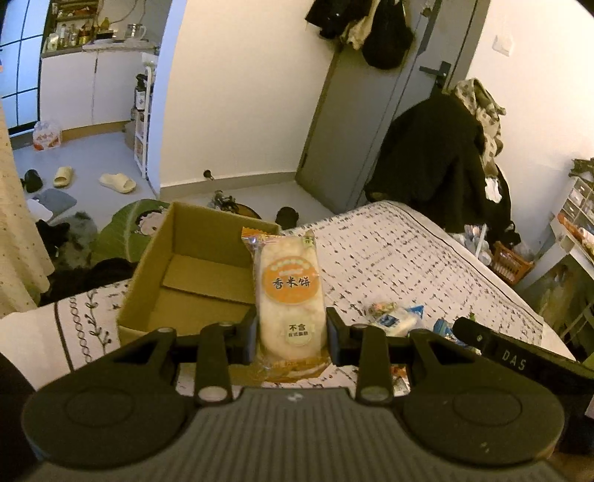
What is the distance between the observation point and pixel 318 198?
1688 mm

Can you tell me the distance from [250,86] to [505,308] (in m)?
1.34

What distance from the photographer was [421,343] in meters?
0.08

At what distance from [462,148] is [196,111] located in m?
1.07

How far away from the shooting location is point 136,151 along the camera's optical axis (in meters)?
1.39

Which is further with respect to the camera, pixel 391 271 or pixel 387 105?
pixel 387 105

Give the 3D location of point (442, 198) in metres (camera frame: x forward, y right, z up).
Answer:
(0.675, 0.406, 0.134)

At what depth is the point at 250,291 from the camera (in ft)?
1.24

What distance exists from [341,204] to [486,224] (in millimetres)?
911

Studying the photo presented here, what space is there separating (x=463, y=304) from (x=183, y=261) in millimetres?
528

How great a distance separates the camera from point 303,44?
115.3 centimetres

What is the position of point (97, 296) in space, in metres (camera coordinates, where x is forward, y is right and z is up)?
(0.287, -0.256, -0.064)

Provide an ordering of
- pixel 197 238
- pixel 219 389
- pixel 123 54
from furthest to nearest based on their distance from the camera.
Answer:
pixel 123 54
pixel 197 238
pixel 219 389

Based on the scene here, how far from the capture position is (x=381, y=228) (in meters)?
0.61

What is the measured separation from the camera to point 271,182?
1666 millimetres

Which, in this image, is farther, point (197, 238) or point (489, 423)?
point (197, 238)

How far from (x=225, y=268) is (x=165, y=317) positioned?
4.67 inches

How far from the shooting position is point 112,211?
1.06 m

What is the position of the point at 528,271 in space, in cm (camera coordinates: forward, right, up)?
(60.5, 70.2, -7.3)

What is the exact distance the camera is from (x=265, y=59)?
1.10 m

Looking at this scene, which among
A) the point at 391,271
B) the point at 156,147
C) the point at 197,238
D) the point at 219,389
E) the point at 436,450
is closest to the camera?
the point at 436,450

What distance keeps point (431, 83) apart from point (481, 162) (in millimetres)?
602

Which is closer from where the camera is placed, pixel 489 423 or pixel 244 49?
pixel 489 423
